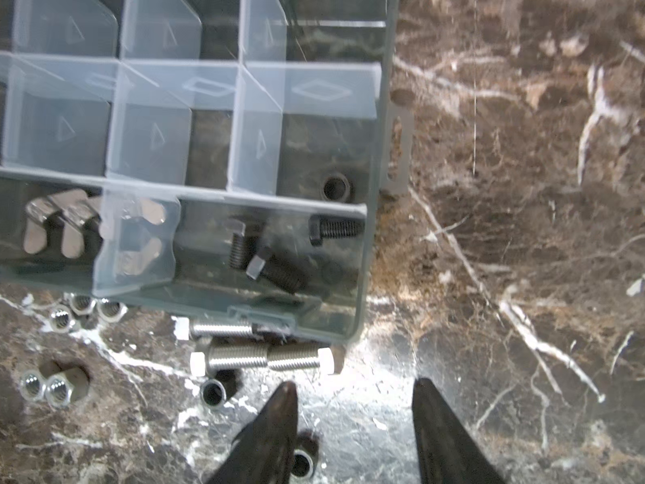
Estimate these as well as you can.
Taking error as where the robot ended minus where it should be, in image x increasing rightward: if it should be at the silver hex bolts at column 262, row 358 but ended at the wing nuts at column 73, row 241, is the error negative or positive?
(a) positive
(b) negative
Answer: b
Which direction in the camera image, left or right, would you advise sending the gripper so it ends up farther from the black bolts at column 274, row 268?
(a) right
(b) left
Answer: a
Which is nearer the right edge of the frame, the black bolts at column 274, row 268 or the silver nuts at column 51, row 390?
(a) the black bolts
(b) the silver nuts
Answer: a
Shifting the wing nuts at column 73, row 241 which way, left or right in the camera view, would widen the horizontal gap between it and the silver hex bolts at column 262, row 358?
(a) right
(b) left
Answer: b
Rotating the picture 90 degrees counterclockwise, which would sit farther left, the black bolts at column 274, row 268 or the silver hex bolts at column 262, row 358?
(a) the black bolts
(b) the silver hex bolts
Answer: a
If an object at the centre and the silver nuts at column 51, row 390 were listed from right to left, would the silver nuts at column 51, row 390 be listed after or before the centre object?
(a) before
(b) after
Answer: b
